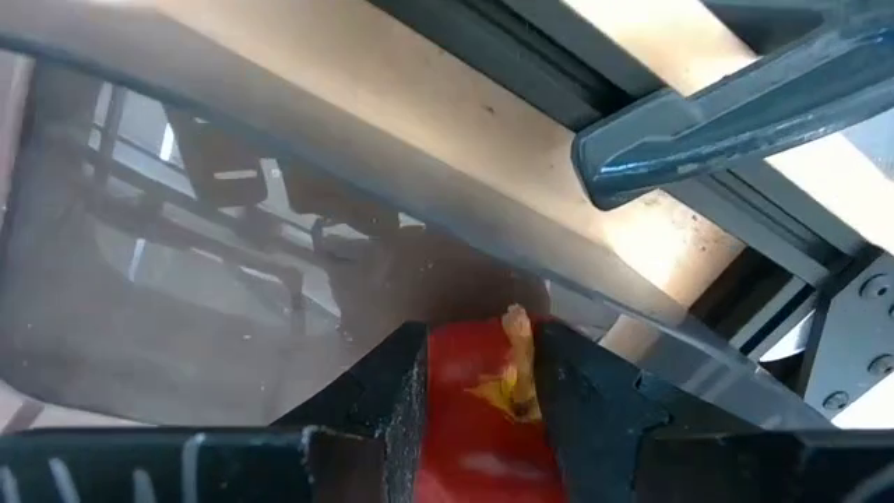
Is the stem at [520, 343] within 2 centimeters of the gripper's fingertips by straight-line distance? Reply YES or NO.
YES

Would the gripper's fingertips need to travel 1 centimeter or less in a straight line to reach the red apple at [468, 418]? Reply YES or NO.
NO

